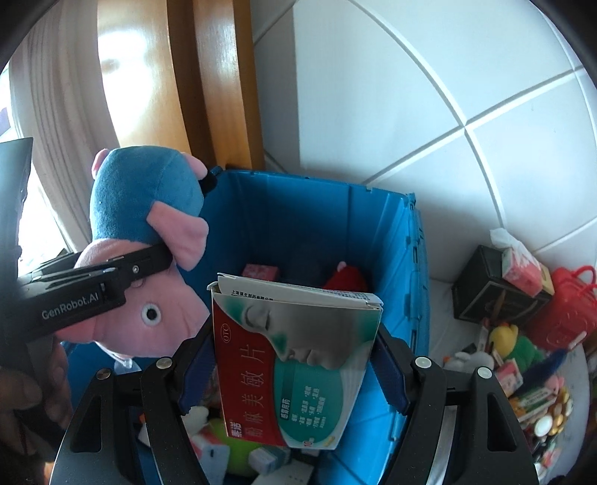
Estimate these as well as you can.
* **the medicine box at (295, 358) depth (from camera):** 9.4 cm
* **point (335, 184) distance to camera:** 39.5 cm
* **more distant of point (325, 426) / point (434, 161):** Point (434, 161)
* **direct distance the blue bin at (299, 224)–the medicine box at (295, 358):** 40.1 cm
